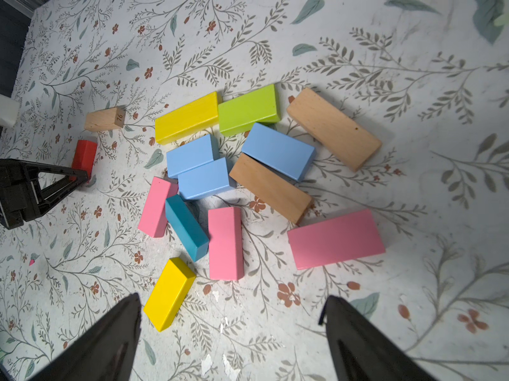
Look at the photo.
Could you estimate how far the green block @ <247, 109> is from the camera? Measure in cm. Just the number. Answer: 20.7
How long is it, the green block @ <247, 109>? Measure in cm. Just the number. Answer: 6.1
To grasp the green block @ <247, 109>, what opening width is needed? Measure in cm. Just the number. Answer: 3.2
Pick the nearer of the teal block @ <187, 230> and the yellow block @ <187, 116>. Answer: teal block
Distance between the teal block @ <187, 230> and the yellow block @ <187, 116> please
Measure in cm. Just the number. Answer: 12.0
